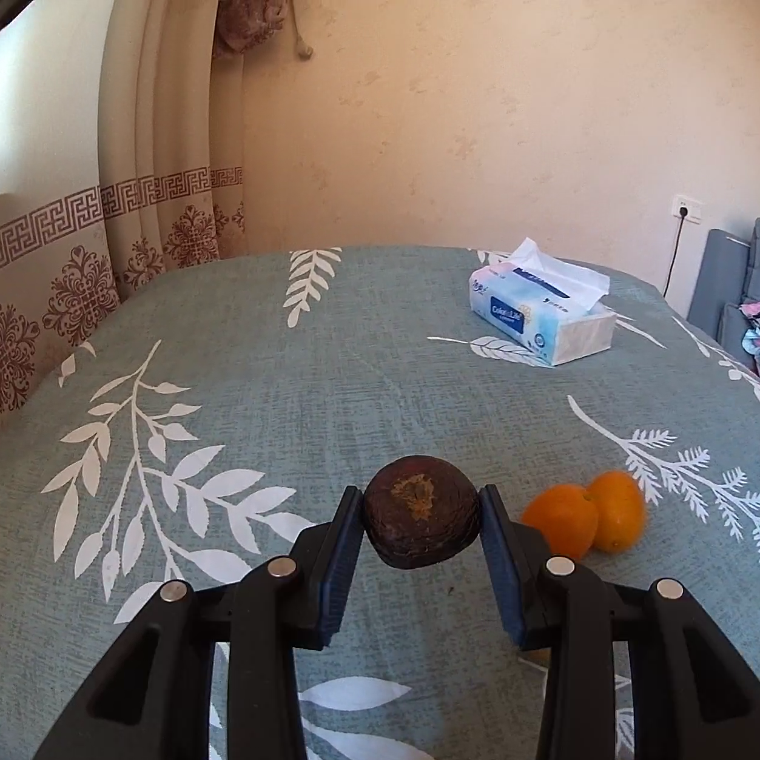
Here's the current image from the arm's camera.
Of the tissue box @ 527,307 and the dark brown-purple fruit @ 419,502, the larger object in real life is the tissue box.
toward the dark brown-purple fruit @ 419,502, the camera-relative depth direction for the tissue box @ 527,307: closer
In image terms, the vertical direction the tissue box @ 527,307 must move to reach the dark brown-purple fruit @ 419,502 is down.
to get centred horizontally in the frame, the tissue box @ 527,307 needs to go left.
